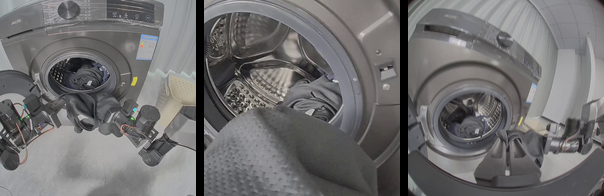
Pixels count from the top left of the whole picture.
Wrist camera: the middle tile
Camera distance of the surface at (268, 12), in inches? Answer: It's roughly 5.9 inches from the lens.
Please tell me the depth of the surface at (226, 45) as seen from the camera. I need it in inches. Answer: That's 19.7 inches.
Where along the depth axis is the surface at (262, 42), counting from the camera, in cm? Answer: Looks like 47.8 centimetres.
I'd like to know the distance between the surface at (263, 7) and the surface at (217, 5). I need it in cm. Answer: Close to 6.7 centimetres.
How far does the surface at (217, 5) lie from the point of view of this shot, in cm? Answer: Estimated at 15.3 centimetres.
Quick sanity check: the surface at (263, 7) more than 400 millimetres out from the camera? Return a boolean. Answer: False
